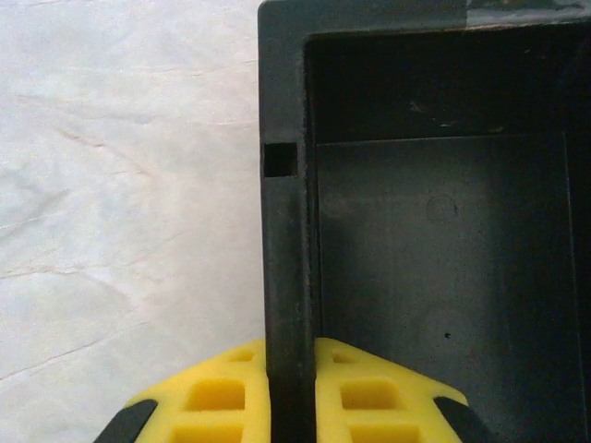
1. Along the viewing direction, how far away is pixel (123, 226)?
The camera is 0.161 m from pixel (123, 226).
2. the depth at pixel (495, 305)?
It's roughly 0.141 m from the lens.
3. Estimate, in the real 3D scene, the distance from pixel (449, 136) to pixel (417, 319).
It comes to 0.074 m.
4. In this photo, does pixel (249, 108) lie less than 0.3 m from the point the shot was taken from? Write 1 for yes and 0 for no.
1
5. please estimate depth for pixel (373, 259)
0.146 m or so.
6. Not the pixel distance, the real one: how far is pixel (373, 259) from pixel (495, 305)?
About 0.050 m.
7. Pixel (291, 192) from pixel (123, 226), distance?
Roughly 0.109 m.
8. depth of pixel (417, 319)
About 0.142 m.
